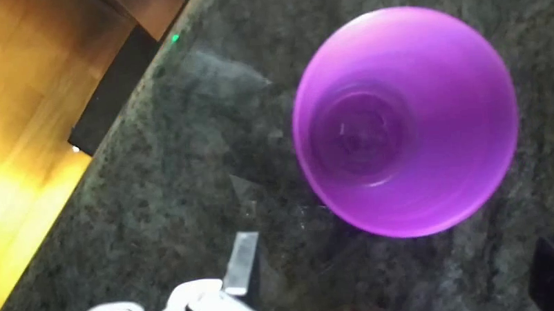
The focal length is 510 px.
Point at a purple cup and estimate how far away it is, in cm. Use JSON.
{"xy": [407, 116], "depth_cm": 24.6}
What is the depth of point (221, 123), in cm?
25.0
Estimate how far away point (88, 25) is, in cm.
107.9
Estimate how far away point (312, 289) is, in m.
0.258
